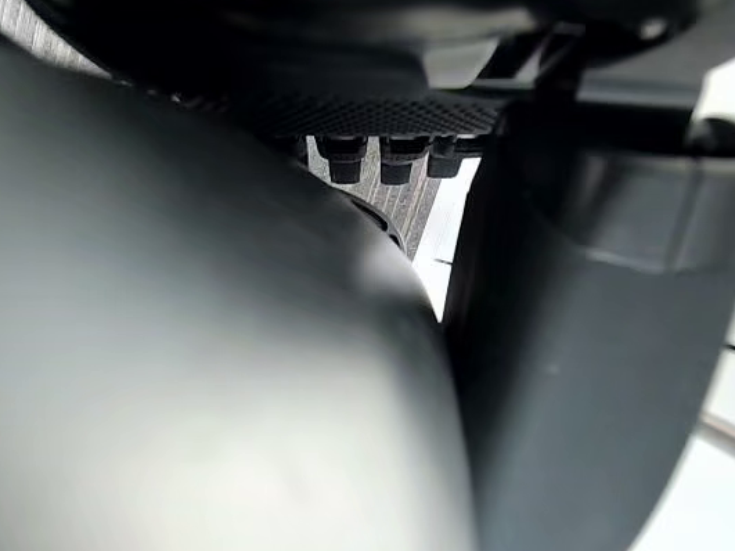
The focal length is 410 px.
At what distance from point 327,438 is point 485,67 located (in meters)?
0.054

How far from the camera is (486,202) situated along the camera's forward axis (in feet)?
0.198

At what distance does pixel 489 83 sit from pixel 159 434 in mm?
63

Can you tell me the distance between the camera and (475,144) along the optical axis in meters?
0.118

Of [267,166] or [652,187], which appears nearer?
[652,187]

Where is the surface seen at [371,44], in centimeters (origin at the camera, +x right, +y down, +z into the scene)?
(0.0, -2.9, 5.3)

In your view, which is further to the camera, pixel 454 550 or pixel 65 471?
pixel 454 550

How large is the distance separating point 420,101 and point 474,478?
5.9cm

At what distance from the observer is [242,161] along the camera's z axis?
0.064 meters

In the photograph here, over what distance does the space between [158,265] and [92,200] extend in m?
0.011

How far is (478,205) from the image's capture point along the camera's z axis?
6.3cm

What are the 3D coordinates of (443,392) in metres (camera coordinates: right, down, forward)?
(0.012, 0.018, 0.063)

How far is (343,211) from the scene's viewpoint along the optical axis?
2.90 inches

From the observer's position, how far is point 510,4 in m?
0.046

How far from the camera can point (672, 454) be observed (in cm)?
5.3

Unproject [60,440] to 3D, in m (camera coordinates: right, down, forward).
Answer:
(-0.029, 0.016, 0.038)

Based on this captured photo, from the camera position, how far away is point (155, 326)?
44mm

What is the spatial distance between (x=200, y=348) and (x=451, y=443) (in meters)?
0.039

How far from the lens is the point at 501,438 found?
0.186ft

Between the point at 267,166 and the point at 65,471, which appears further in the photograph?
the point at 267,166

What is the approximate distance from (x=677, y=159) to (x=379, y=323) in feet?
0.130
